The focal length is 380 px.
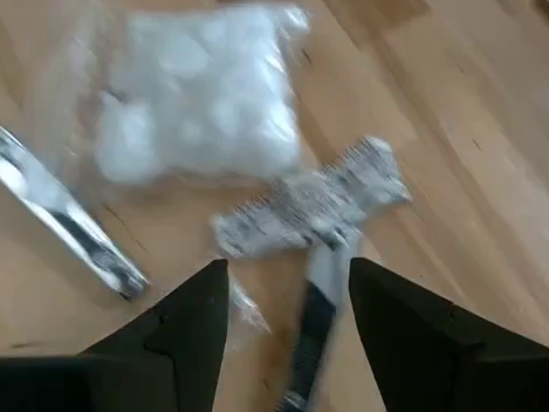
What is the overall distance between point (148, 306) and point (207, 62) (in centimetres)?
9.1

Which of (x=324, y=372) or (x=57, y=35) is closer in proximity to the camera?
(x=324, y=372)

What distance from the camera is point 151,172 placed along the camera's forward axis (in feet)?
0.443

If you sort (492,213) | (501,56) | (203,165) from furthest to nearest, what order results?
(501,56) → (492,213) → (203,165)

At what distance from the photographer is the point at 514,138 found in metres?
0.169

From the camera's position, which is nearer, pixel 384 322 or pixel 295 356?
pixel 384 322

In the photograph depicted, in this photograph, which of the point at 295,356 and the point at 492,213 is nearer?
the point at 295,356

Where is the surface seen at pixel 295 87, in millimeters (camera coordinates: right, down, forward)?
(9, -52, 166)

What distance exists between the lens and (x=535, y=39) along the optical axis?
184 mm

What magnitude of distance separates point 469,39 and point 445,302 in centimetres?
15.3

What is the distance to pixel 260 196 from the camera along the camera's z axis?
0.146m

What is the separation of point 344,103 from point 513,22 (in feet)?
0.316

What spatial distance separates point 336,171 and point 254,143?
3.8 centimetres

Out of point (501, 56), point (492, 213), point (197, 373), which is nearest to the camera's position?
point (197, 373)

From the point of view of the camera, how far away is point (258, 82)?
5.17 inches

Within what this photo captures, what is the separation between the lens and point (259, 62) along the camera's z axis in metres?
0.135

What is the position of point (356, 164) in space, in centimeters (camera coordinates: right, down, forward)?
(3.1, -1.6, 14.8)

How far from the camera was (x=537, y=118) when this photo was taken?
0.566 feet

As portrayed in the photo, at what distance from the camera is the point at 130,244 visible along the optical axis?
0.462 feet

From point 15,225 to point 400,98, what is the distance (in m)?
0.167

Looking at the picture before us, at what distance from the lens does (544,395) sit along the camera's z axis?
45 mm

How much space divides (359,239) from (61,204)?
11.3cm

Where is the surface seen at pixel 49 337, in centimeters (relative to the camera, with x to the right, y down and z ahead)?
(-8.1, 4.7, 13.1)
